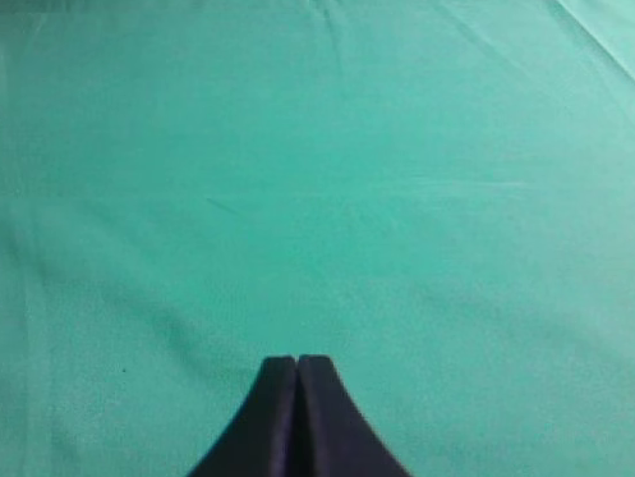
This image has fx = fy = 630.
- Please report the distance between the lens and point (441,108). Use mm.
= 446
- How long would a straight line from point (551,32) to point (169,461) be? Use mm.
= 452
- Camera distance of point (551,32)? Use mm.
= 529
